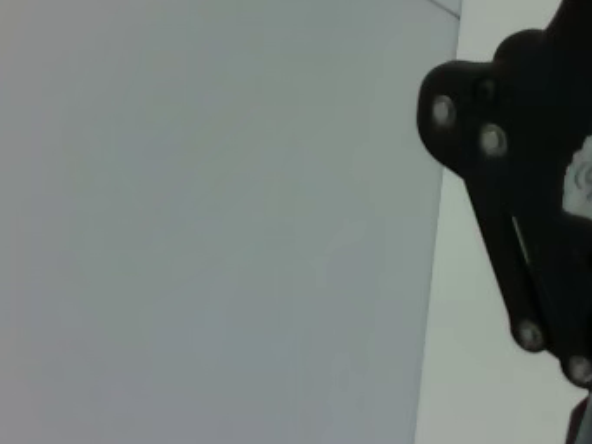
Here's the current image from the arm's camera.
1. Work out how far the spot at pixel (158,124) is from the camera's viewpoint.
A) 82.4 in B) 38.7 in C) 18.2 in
C) 18.2 in
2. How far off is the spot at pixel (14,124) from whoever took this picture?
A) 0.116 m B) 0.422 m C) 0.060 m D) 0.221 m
B) 0.422 m
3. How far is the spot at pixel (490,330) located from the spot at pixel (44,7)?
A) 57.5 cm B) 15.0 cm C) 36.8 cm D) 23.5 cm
D) 23.5 cm
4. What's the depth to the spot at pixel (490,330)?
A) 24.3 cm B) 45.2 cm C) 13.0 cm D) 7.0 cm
B) 45.2 cm
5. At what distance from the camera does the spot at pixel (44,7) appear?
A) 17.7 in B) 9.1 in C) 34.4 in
A) 17.7 in
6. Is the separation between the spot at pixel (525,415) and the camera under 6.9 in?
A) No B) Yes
A) No
